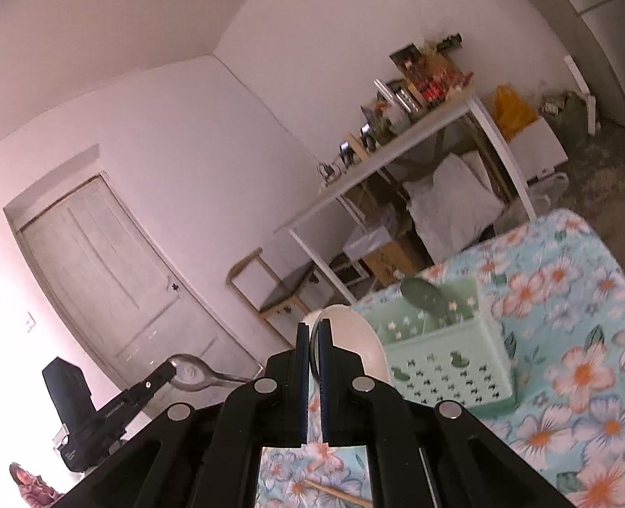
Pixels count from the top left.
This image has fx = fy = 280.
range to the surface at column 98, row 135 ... 160 centimeters.
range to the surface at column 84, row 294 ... 138 centimeters.
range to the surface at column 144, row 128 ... 185 centimeters.
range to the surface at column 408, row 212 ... 156 centimeters.
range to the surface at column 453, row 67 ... 140 centimeters.
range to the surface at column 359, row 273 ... 208 centimeters.
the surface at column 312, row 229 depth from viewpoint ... 243 centimeters.
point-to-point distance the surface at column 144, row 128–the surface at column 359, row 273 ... 212 centimeters.
